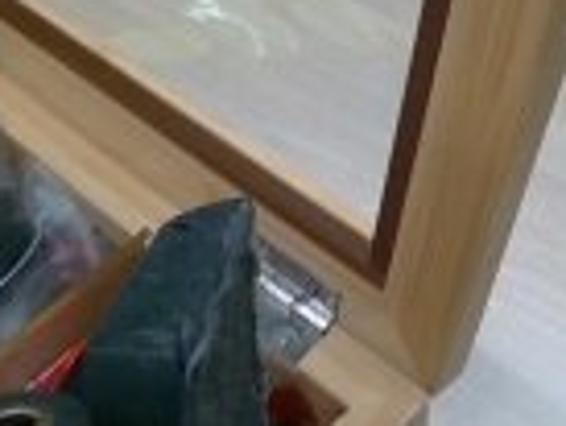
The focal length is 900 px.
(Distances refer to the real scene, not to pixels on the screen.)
1. What is the direct line distance between the spot at (x=361, y=366) and the spot at (x=22, y=233)?
About 10.2 centimeters.
2. Identify whichever of the spot at (x=361, y=366) and the spot at (x=460, y=415) lies farther from the camera.
The spot at (x=460, y=415).
3. depth from camera for the spot at (x=439, y=117)
About 15.6 centimeters.
4. what is distance of the spot at (x=22, y=233) to the camera
About 24.4 centimeters.
5. Distance from the spot at (x=535, y=196) to the spot at (x=59, y=303)?
About 17.2 centimeters.
6. How far does the camera sit from the spot at (x=59, y=303)?
About 21.2 centimeters.
7. i need the depth for the spot at (x=390, y=415)
About 18.6 centimeters.
8. need distance the spot at (x=439, y=117) to the spot at (x=460, y=415)
About 13.4 centimeters.
